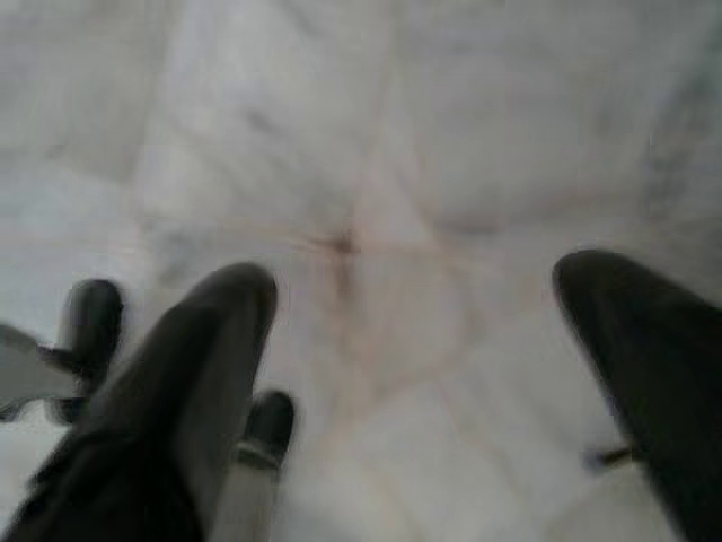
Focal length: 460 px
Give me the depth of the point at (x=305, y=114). 64.9 centimetres
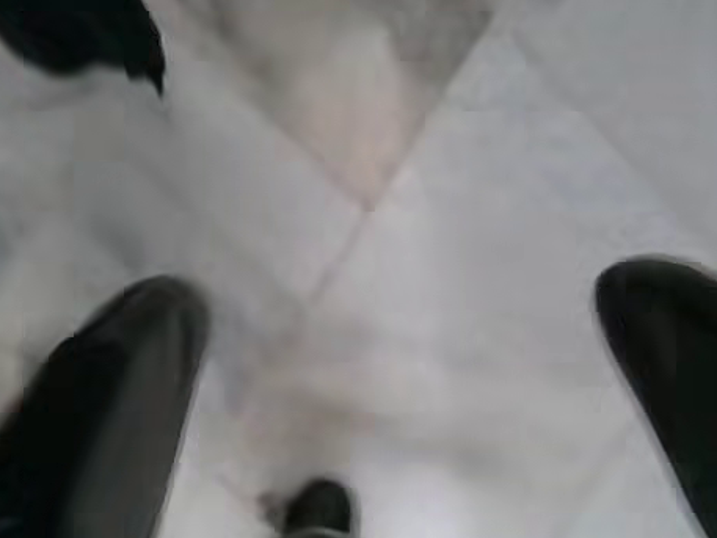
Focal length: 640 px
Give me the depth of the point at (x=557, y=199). 64.8 centimetres
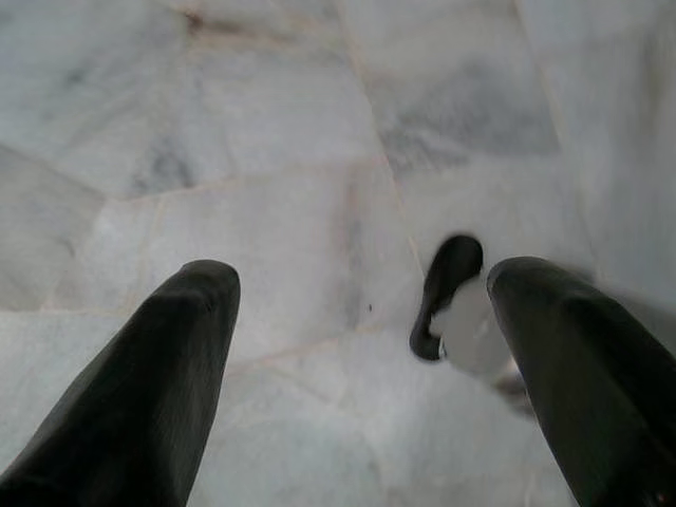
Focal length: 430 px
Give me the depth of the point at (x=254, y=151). 64.6 centimetres
